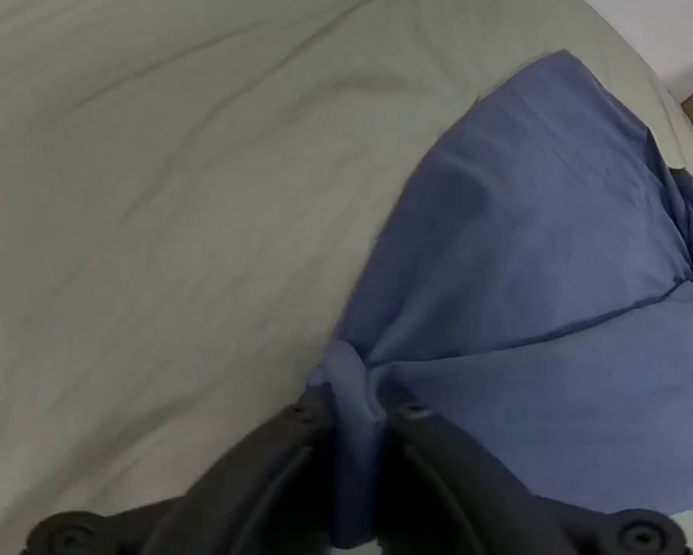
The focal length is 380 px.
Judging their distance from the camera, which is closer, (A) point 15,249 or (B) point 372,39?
(A) point 15,249

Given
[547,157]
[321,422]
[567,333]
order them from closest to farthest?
[321,422], [567,333], [547,157]

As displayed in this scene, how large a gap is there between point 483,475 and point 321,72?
0.576ft

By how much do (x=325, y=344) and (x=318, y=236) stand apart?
0.039 m

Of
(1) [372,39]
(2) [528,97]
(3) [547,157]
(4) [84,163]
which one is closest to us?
(4) [84,163]

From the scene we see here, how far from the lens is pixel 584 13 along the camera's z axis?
1.918 ft

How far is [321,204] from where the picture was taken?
0.142 meters

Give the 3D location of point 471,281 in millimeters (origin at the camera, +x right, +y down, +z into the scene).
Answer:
(53, 2, 158)

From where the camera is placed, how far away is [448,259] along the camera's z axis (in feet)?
0.521

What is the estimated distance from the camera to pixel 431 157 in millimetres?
175

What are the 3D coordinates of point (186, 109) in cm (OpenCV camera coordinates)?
(-6.3, -6.4, 13.2)

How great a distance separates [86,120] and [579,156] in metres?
0.307

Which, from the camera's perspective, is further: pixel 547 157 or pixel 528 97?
pixel 528 97

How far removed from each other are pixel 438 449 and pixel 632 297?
8.62 inches

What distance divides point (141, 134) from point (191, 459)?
110 millimetres

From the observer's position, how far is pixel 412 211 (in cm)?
16.1

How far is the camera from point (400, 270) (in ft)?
0.487

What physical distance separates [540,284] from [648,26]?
1.149m

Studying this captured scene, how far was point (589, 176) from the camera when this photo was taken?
0.798ft

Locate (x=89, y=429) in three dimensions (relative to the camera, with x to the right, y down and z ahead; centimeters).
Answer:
(-7.0, 4.4, 8.7)

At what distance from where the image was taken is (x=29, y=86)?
0.343 feet

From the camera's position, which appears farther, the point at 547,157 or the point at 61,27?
the point at 547,157

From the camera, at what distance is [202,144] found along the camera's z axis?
0.426 ft
